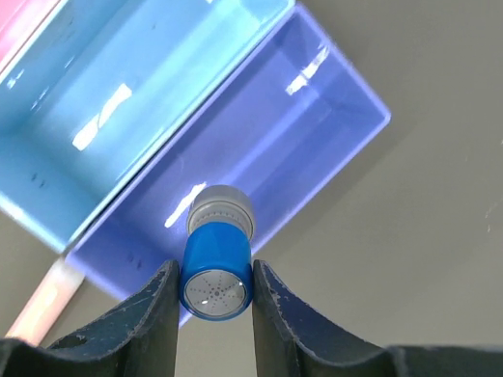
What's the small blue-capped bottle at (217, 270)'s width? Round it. 3 centimeters
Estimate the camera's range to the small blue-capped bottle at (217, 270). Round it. 14 centimeters
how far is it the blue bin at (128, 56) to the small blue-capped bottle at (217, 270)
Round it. 17 centimeters
